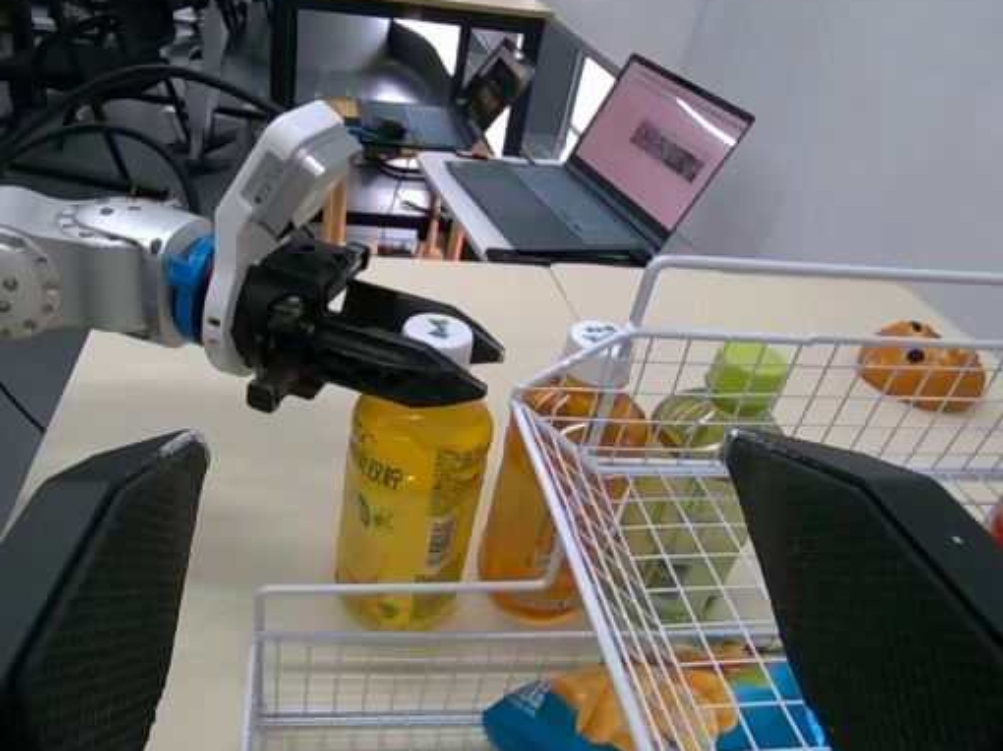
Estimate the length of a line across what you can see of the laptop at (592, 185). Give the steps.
True span: about 34.9 cm
Endpoints: (505, 237), (731, 104)
Span in pixels = sqrt((731 - 505)^2 + (237 - 104)^2) = 262 px
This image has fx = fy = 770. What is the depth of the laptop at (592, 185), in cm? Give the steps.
Distance from the camera = focal length * true span / span in pixels = 770 * 34.9 / 262 = 102.6 cm
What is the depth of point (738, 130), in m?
1.00
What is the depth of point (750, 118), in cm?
99.3
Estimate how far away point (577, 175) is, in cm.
126.2
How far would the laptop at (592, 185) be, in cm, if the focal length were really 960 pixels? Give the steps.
Distance from the camera = focal length * true span / span in pixels = 960 * 34.9 / 262 = 127.9 cm
